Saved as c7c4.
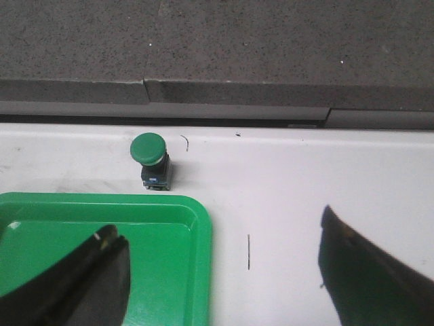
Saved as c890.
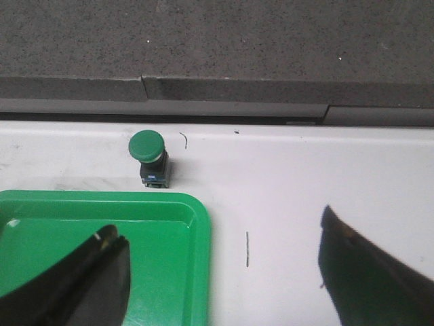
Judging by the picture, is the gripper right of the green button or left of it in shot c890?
right
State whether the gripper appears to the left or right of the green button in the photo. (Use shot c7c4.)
right
